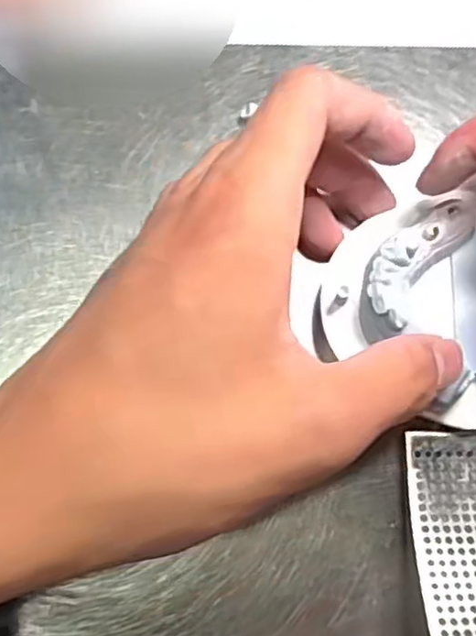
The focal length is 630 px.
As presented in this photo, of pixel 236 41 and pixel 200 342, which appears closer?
pixel 200 342

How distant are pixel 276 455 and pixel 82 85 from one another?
6.80 inches

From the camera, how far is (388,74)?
24.6cm

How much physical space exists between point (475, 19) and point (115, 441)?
22.4cm

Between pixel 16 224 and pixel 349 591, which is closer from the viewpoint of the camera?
pixel 349 591

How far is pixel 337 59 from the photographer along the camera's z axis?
24.8 cm

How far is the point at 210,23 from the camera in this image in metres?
0.251

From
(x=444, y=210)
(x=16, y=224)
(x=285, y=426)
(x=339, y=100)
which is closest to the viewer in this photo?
(x=285, y=426)

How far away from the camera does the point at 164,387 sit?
0.138 meters

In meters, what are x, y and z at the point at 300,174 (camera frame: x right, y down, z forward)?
(0.016, -0.036, 0.162)

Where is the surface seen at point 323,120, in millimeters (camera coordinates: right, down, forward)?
(23, -52, 170)

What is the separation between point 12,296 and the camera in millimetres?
226

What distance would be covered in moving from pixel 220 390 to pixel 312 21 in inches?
6.95

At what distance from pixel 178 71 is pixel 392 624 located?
0.213 meters

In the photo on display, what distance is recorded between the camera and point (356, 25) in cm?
25.2

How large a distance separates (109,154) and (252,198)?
4.20 inches

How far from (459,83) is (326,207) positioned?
0.265ft

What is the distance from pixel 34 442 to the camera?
0.448 ft

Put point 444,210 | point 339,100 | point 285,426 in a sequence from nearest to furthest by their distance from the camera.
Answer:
1. point 285,426
2. point 339,100
3. point 444,210

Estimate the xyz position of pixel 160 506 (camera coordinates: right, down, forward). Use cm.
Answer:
(-1.6, 4.0, 13.2)

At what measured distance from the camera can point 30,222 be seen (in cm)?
23.2

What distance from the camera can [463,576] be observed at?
0.634 feet

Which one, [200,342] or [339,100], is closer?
[200,342]
